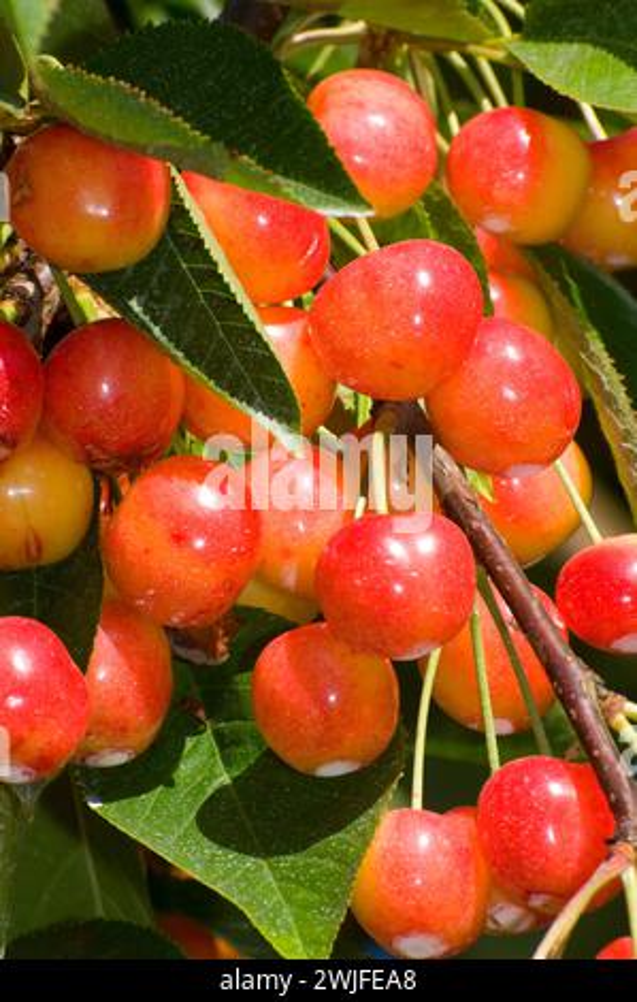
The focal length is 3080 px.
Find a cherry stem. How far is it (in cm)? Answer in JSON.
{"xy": [516, 666], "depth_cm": 42.7}
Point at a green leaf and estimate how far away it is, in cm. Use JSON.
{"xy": [250, 815], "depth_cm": 43.1}
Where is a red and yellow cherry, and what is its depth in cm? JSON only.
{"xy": [397, 318], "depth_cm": 39.7}
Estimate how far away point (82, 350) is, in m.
0.40
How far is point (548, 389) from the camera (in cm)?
40.9
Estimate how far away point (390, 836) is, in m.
0.42
